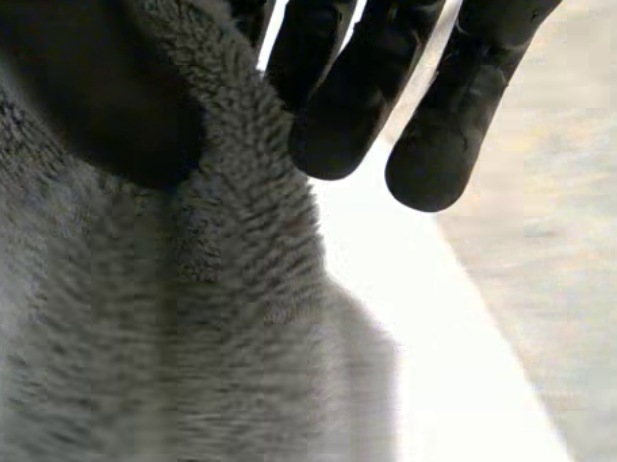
[request] Is the point at x=593, y=64 or the point at x=491, y=446 the nearer one? Tell me briefly.
[reply] Going with the point at x=491, y=446.
[request] Camera-to-point at x=495, y=322 range? Tell me briefly.
[reply] Depth: 57.9 cm.
[request] Say the depth of the point at x=594, y=251. Tell me briefly.
[reply] About 53.8 cm.
[request] What depth does the camera see the point at x=593, y=266 at? Tell me briefly.
[reply] Approximately 53.5 cm.
[request] From where this photo was taken, how far away is the point at x=394, y=237? Tell me briefly.
[reply] Looks like 51.4 cm.
[request] Estimate the distance from the camera to the point at x=614, y=312. Tell me briefly.
[reply] About 51.0 cm from the camera.
